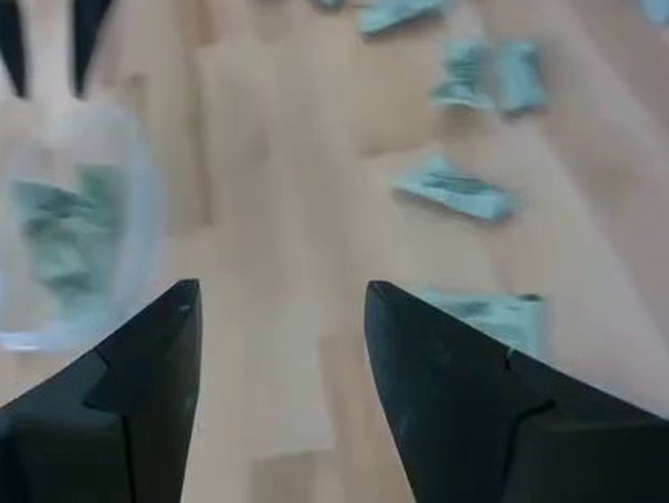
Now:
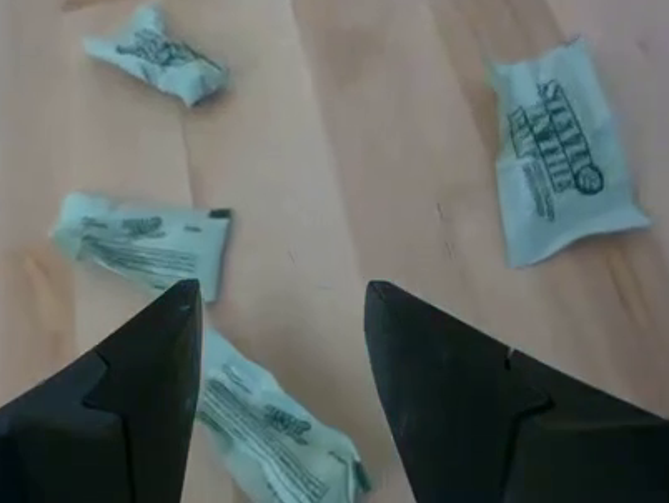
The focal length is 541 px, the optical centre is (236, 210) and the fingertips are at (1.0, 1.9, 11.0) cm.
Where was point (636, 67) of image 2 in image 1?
out of view
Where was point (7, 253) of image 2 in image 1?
[354, 333]
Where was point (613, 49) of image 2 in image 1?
out of view
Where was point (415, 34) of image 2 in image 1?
[660, 167]
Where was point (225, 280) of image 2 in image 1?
[547, 345]
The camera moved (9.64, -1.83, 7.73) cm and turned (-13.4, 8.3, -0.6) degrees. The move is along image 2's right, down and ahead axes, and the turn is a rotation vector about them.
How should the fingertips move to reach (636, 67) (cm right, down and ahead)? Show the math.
In image 1: out of view, so can't triangulate
Depth by eye: about 15.5 cm
Right of the camera = (x - centre x) * depth / focal length = (636 - 236) * 15.5 / 541 = 11.5 cm
Down from the camera = (y - centre y) * depth / focal length = (67 - 210) * 15.5 / 541 = -4.1 cm
From the fingertips = (right, down, depth) - fingertips = (11.5, -4.1, 15.5) - (1.0, 1.9, 11.0) = (10.5, -6.0, 4.5) cm
Between the fingers? no
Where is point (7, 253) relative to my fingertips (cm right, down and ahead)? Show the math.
In image 1: (354, 333)
Lens distortion: small
With the camera's turn undone = (354, 333) rotated by (13.4, -8.3, 0.6) degrees = (271, 204)
Parallax in x = 271 - 7 = 264 px
Pixels from centre = 271 - 236 = 35 px
Depth = (focal length * move right - pixels from centre * move ahead) / parallax = (541 * 9.64 - 35 * 7.73) / 264 = (5215.24 - 270.55) / 264 = 4944.69 / 264 = 18.7 cm
Right of the camera = (x - centre x) * depth / focal length = (7 - 236) * 18.7 / 541 = -7.9 cm
Down from the camera = (y - centre y) * depth / focal length = (253 - 210) * 18.7 / 541 = 1.5 cm
From the fingertips = (right, down, depth) - fingertips = (-7.9, 1.5, 18.7) - (1.0, 1.9, 11.0) = (-8.9, -0.4, 7.7) cm
Between the fingers? no
